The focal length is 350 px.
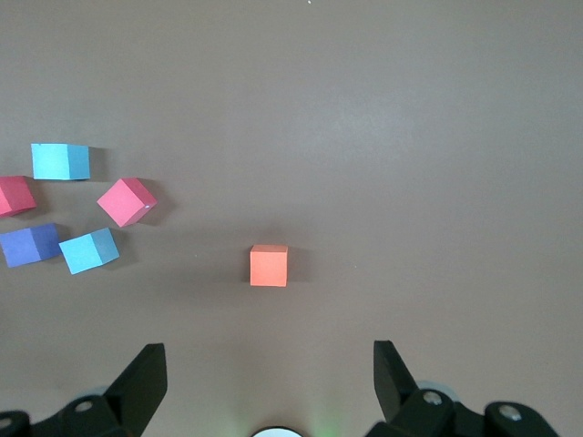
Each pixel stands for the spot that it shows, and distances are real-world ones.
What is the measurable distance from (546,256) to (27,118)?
0.978 meters

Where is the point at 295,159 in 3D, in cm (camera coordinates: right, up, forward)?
(0.3, 10.8, 63.1)

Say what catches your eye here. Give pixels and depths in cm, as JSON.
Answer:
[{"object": "orange cube", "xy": [270, 266], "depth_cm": 60.0}]

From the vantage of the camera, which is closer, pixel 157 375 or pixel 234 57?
pixel 157 375

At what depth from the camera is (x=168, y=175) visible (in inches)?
25.18

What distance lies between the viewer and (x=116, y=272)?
0.668 meters

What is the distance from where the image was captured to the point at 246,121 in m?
0.622

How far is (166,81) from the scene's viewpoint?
615mm

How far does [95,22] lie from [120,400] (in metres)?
0.694

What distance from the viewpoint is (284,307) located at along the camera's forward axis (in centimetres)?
67.1

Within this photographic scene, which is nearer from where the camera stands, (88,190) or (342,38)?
(342,38)

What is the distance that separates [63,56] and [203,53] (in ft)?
0.814

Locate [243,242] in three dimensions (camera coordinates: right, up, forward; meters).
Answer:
(-0.093, -0.042, 0.655)

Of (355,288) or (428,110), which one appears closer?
(428,110)

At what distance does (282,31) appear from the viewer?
59.9 cm

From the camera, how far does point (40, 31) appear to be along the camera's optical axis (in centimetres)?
60.7

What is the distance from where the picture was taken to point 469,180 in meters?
0.629

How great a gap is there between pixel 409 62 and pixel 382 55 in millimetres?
48
